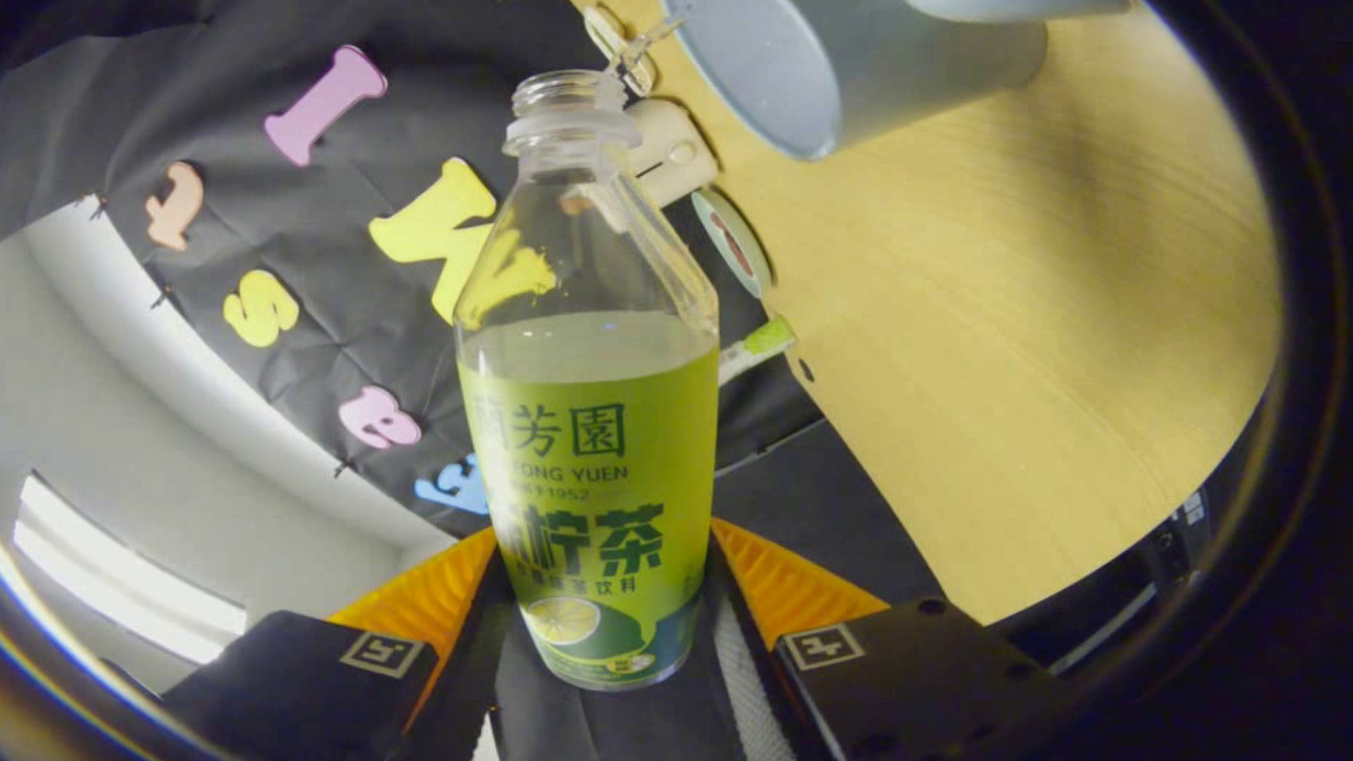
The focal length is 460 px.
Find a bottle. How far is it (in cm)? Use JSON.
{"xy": [587, 305], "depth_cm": 8.4}
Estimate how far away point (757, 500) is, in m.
1.089
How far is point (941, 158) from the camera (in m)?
0.174
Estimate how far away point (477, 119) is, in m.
0.708
